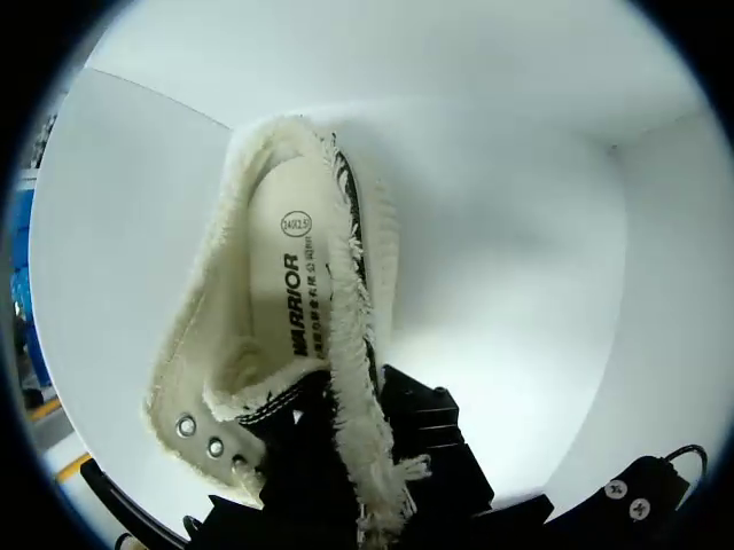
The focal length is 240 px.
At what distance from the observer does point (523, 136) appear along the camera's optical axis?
0.104m

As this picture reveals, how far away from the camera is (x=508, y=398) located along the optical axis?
5.08 inches

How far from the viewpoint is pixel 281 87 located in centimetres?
9.2

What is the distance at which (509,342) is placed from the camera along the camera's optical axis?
0.124m

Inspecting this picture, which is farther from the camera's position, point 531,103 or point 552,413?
point 552,413

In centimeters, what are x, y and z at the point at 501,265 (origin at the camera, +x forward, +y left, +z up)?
(11.9, -7.0, 0.9)

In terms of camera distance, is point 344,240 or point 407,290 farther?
point 407,290

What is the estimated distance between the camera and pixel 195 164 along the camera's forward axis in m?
0.110

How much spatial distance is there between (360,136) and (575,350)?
19.2 cm

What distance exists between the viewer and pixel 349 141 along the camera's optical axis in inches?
4.72

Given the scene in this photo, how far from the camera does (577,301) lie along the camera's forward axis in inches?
4.46

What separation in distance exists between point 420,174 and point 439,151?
0.018 meters

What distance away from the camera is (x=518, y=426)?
0.131 metres

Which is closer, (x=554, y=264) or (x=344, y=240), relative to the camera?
(x=344, y=240)

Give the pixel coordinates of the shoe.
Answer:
(287, 298)

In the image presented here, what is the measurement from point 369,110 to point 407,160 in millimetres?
40

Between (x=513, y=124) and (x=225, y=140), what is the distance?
187 mm

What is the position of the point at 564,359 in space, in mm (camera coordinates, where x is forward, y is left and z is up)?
(119, -128, -52)
